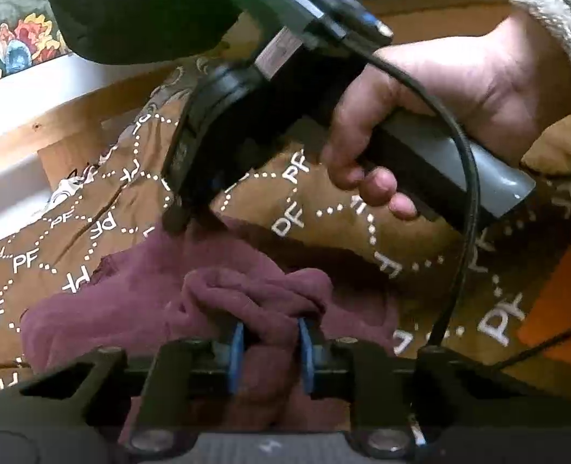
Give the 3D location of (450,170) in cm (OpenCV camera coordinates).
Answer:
(7.3, -2.7, 16.5)

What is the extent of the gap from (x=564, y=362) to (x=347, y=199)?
0.709ft

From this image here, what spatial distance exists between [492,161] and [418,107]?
0.042m

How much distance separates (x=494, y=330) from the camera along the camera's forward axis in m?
0.200

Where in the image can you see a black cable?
(468, 186)

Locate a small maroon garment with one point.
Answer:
[138,316]

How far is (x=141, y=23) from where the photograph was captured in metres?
0.391

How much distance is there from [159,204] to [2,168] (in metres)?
0.317

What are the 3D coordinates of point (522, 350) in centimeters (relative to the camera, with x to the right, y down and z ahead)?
(12.9, 6.5, 18.5)

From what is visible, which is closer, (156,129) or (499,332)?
(499,332)

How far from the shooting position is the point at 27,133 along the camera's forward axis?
519 mm

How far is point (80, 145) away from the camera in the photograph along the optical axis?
1.921 feet

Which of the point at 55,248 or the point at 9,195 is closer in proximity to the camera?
the point at 55,248

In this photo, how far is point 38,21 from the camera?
0.535m

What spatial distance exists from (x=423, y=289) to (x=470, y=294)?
0.033 meters

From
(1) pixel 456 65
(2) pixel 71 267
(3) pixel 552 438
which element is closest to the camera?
(3) pixel 552 438

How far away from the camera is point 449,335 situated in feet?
0.709

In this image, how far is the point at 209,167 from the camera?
0.195m

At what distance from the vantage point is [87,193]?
0.441m
